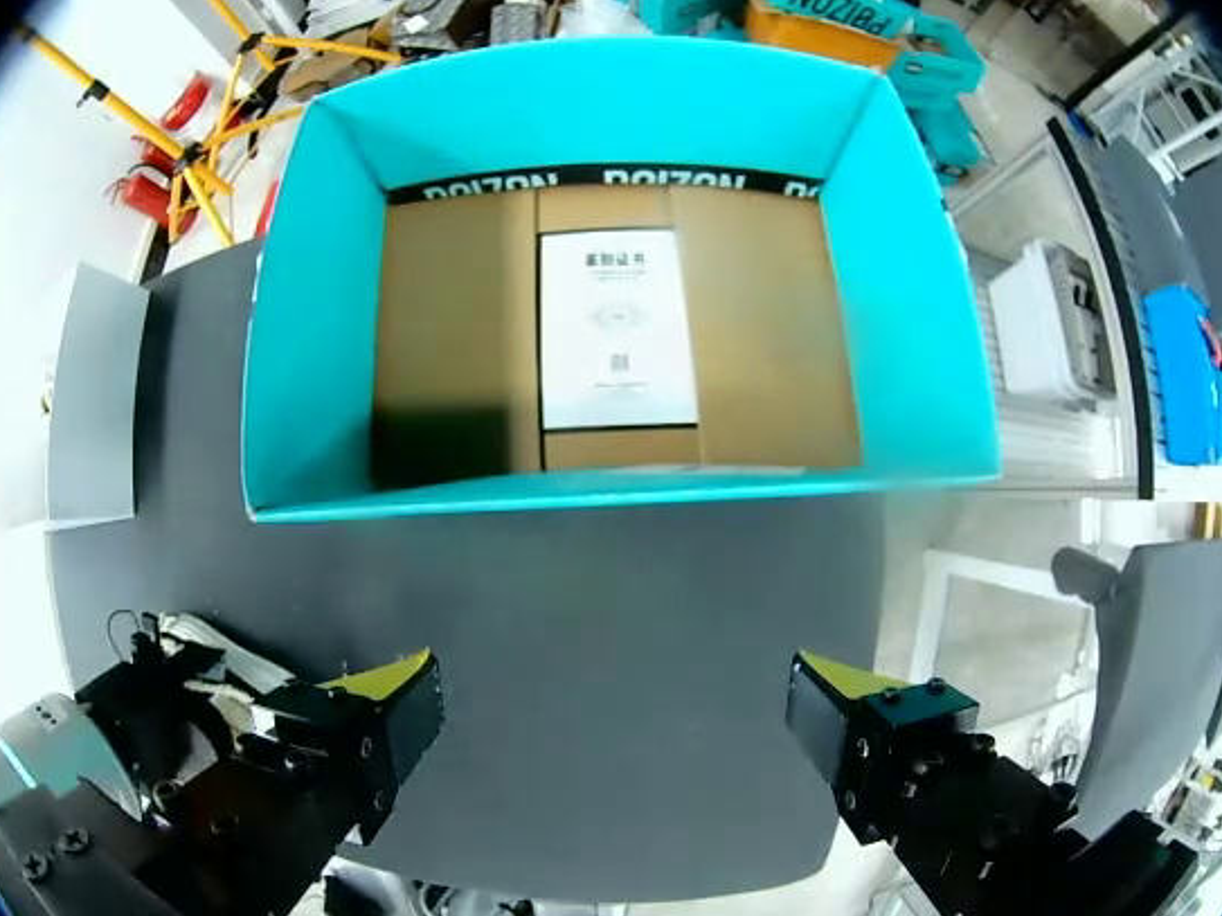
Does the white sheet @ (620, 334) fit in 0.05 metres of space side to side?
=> nope
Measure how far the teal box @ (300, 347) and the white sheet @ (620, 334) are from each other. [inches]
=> 9.0
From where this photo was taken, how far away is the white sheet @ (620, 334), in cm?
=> 34.6
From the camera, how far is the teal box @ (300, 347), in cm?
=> 23.7
